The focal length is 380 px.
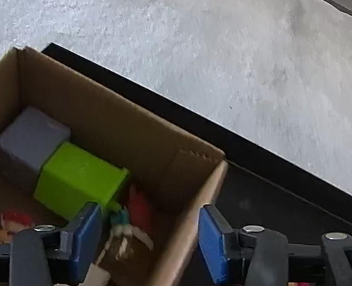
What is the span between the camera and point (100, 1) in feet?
1.416

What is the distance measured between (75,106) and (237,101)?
20.5cm

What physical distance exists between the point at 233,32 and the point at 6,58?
317 millimetres

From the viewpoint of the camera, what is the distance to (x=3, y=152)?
23.1 centimetres

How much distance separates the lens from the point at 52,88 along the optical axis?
23.3 cm

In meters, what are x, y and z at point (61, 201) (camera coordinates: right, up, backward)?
(-0.071, -0.037, -0.231)

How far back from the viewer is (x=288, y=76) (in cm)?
44.3

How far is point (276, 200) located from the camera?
32.6 cm

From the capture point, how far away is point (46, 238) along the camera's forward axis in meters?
0.093

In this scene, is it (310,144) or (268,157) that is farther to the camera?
(310,144)

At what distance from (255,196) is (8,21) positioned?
0.305 meters

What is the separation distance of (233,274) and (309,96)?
375mm

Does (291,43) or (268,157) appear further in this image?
(291,43)

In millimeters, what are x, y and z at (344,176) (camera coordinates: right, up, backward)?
(178, -36, -376)

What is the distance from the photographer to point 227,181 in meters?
0.324

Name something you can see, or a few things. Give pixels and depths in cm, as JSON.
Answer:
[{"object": "red-topped figurine", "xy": [129, 233], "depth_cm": 23.5}]

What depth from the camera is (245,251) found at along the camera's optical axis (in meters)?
0.095

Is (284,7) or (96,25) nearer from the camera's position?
(96,25)
